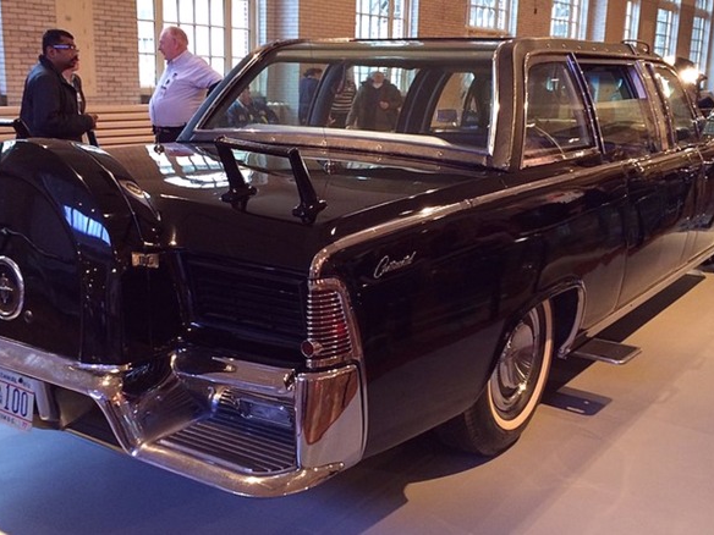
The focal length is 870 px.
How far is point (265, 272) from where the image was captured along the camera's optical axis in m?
2.46

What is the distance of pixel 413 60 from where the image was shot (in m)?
3.96

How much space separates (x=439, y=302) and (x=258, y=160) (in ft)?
3.78

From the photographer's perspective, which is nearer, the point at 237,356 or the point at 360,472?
the point at 237,356

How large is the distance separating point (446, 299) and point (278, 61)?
2.06 m

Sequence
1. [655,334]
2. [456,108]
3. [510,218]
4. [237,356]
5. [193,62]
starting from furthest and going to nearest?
[193,62]
[655,334]
[456,108]
[510,218]
[237,356]

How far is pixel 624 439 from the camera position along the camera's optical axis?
368cm

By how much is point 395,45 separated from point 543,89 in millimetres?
753

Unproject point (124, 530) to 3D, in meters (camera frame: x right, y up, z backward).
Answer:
(-0.77, -0.87, -2.85)

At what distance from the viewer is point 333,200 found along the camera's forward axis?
2.76 meters

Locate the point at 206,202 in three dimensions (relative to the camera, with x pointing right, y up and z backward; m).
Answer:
(-0.47, 0.20, -2.68)

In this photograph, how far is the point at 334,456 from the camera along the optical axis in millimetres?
2444

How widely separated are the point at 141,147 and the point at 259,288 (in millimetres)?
1448

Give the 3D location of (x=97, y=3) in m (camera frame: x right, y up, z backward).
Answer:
(-2.96, 3.02, -9.85)

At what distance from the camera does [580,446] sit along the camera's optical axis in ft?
11.8

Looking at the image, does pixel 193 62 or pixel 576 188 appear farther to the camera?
pixel 193 62

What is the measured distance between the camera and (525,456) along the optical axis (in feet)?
11.4

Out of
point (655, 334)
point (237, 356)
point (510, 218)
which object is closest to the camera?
point (237, 356)

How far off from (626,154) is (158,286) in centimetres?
247

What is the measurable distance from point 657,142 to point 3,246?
10.7ft

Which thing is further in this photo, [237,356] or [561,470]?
[561,470]

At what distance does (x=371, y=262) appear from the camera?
2469mm

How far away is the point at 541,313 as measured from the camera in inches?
137
